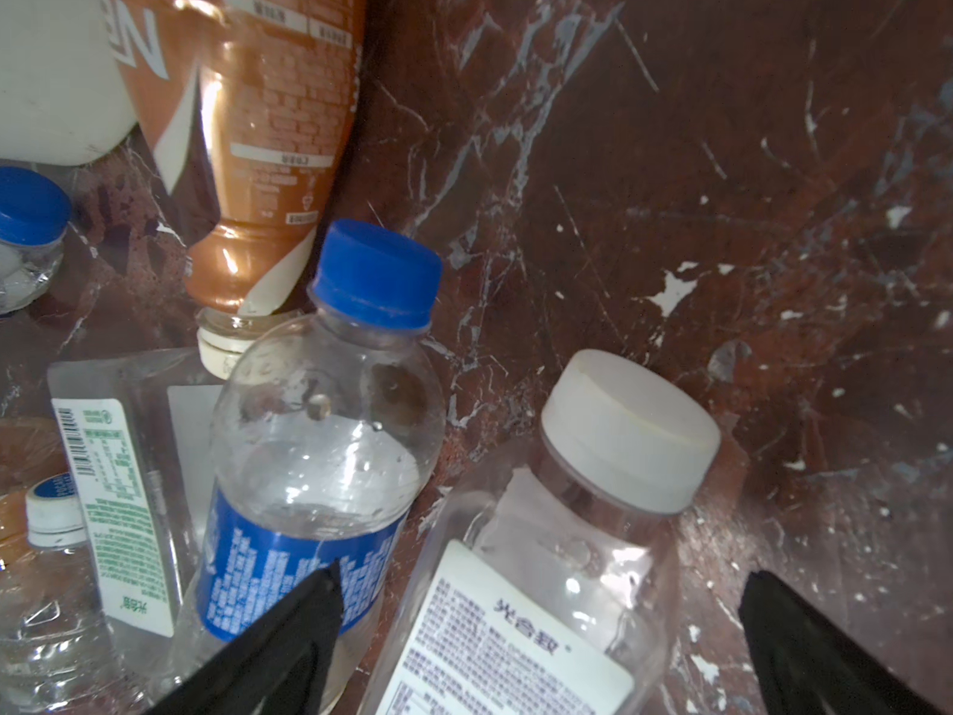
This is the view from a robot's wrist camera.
[request] Which direction, right or left, is a sideways-moving arm going if it passes over the flat white-capped bottle at (598, 492) before the blue-capped bottle at (323, 442)?
a) left
b) right
[reply] a) left
[request] Of the gripper's left or right sides in the wrist camera view, which one lacks the blue-capped bottle at (323, 442)?
a) left
b) right
[reply] b) right
